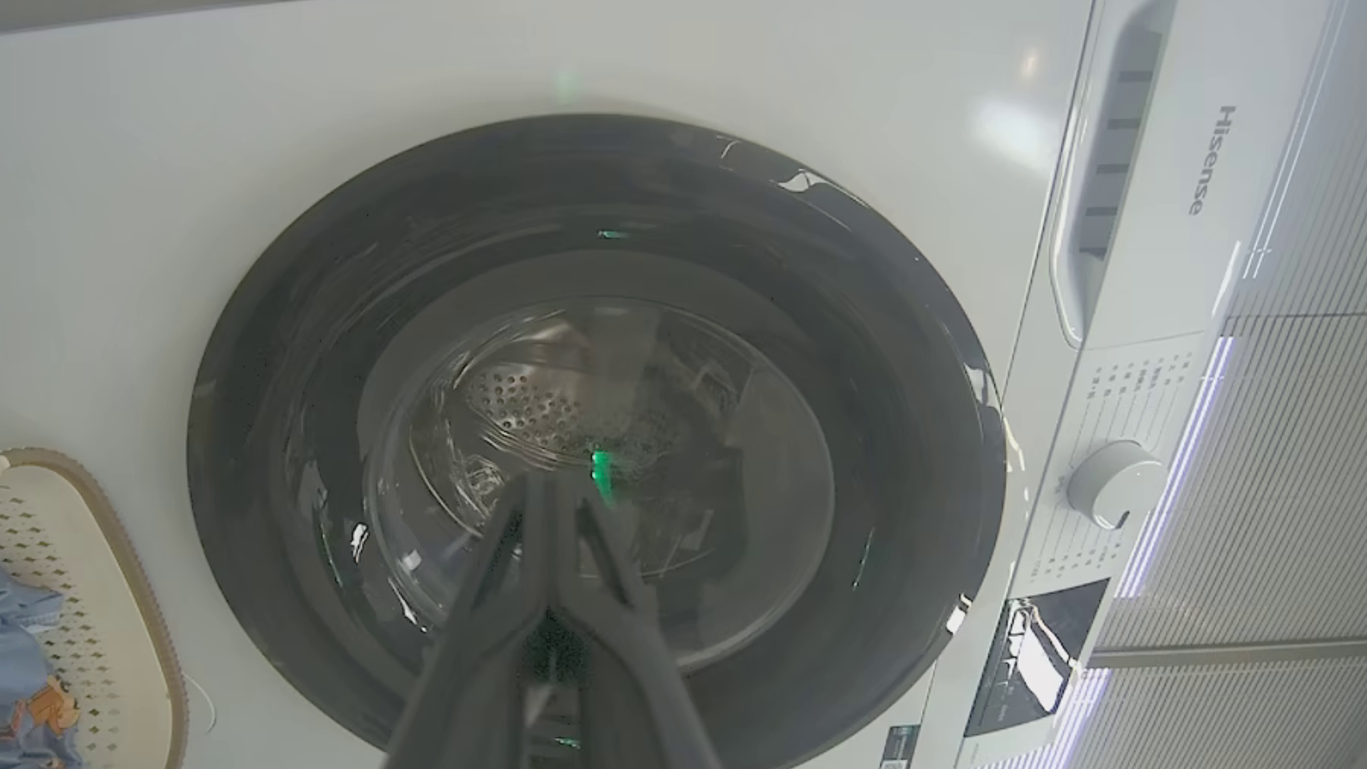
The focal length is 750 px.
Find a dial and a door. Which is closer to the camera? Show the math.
Dial: at (1110, 483), depth ~ 45.2 cm
Door: at (592, 436), depth ~ 50.1 cm
Depths: 45.2 < 50.1
Closer to the camera: dial
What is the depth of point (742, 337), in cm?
42.2
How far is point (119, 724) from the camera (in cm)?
55.7
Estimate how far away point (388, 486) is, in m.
0.508
